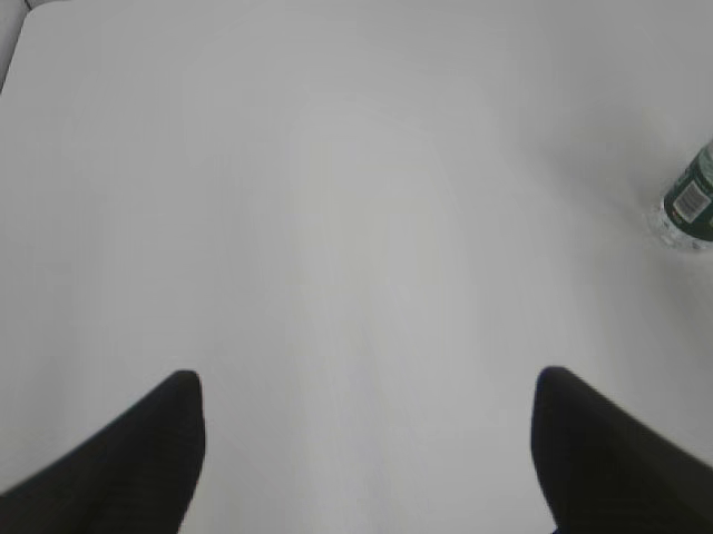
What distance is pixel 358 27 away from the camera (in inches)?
23.84

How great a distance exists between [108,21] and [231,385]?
448 millimetres

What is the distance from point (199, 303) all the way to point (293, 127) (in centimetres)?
19.7

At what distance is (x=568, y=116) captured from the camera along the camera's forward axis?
1.750 ft

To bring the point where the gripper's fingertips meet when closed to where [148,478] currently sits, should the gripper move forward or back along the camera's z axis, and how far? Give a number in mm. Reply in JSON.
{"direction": "back", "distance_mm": 28}

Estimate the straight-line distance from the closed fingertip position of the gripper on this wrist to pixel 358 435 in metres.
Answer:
0.269

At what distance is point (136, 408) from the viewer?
0.099 meters

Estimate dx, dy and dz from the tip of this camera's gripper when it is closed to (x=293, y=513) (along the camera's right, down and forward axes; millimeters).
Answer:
(-42, 132, 228)

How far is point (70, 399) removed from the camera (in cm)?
38.7

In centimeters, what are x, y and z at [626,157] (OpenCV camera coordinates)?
(24.7, -8.4, 50.6)

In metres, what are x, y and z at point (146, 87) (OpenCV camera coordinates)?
(-0.211, -0.162, 0.554)

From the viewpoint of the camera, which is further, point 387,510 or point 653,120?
point 653,120

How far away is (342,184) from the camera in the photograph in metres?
0.490

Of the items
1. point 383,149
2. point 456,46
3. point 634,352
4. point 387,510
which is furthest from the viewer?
point 456,46

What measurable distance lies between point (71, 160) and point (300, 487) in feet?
1.166

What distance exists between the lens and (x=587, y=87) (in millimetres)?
555

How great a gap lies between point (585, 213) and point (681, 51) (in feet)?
0.839

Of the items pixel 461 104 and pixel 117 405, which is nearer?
pixel 117 405

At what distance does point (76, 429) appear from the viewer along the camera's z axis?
1.235ft

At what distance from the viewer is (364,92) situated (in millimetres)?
551

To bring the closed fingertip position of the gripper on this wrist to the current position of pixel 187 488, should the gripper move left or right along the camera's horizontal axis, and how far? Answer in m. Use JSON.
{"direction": "left", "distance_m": 0.036}

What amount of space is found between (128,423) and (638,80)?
60.2 cm

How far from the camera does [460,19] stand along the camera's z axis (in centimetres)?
61.2

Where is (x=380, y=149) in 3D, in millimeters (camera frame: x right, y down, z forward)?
(22, -93, 511)

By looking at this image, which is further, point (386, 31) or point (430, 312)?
point (386, 31)

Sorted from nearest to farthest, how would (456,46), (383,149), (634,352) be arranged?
(634,352), (383,149), (456,46)

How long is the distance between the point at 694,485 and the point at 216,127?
50.8 cm
